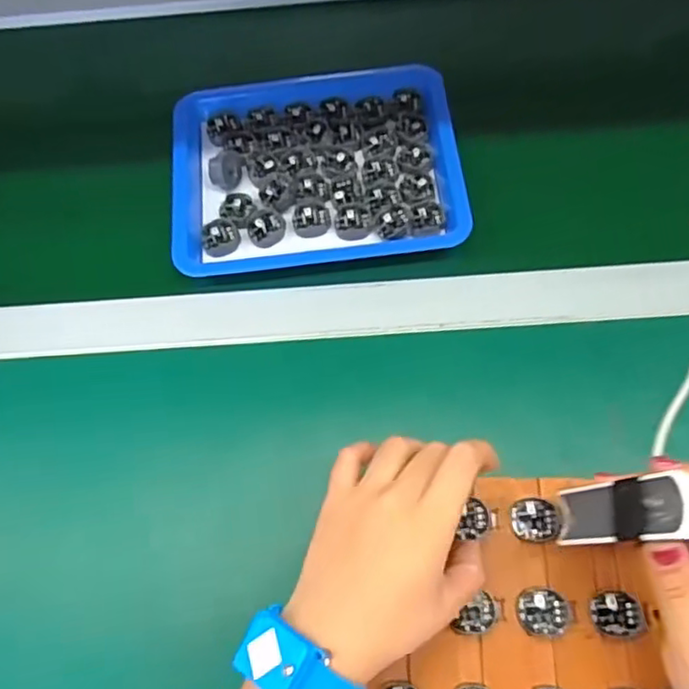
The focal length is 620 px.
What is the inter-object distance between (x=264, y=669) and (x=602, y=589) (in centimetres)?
20.1

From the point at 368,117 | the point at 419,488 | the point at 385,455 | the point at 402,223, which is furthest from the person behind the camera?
the point at 368,117

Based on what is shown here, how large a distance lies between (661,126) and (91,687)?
1243 mm

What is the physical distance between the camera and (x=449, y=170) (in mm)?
465

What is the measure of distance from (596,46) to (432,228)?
2.983 feet

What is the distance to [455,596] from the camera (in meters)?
0.311

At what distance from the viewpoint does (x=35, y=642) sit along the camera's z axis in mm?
373

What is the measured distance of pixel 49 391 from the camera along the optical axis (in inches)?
17.42

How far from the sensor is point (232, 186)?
0.486 meters

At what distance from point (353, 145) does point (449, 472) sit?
11.57 inches

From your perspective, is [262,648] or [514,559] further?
[514,559]

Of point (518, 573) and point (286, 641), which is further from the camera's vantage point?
point (518, 573)

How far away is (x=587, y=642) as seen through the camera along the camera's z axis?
343 mm

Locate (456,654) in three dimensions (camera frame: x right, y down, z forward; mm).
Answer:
(63, 175, 347)

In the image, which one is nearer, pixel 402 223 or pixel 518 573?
pixel 518 573

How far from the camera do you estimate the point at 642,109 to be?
3.773ft

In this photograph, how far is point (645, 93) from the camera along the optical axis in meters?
1.136

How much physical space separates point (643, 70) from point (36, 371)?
1136 mm

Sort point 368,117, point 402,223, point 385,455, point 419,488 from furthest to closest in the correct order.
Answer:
1. point 368,117
2. point 402,223
3. point 385,455
4. point 419,488

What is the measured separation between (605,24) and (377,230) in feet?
3.019

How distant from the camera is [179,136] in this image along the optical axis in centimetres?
48.7

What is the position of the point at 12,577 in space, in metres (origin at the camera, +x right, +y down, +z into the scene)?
(-0.208, 0.146, 0.386)

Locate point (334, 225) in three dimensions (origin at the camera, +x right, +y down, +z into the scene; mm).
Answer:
(-7, -90, 465)
